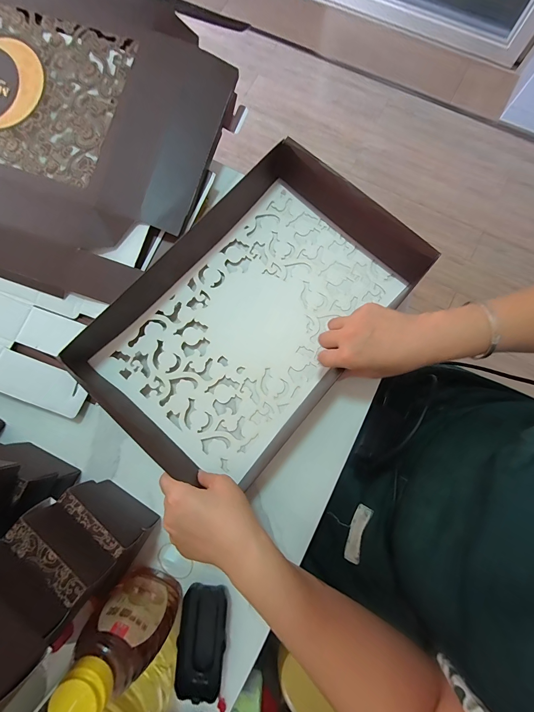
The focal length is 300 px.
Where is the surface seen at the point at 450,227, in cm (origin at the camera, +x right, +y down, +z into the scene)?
(73.9, -51.7, 122.7)

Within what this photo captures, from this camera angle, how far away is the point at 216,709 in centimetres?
34.7

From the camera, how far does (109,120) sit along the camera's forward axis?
1.397 ft

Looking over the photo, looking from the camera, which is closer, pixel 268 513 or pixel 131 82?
pixel 268 513

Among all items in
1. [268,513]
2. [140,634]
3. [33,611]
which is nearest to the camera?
[33,611]

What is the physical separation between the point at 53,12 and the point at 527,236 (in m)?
1.565

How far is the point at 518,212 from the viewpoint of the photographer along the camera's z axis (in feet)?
4.047

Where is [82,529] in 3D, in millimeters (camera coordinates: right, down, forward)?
(-184, 172, 303)

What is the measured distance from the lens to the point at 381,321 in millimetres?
323

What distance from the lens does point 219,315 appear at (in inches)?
16.88

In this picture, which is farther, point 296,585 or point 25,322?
point 25,322

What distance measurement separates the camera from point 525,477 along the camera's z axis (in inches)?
8.89

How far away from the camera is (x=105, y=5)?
429 millimetres

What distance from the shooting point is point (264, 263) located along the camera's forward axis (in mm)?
443

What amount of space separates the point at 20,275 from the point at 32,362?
0.401ft

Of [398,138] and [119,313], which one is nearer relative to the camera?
[119,313]

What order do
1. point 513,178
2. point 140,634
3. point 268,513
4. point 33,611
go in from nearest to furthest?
point 33,611 < point 140,634 < point 268,513 < point 513,178

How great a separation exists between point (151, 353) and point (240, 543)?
25.7 centimetres

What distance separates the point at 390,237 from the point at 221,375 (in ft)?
0.948

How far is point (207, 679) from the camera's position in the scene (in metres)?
0.348

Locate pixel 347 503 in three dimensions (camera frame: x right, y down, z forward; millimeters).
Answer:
(108, 199, 412)

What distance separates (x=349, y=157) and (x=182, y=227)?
1.124m

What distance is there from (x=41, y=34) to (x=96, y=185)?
0.785 feet
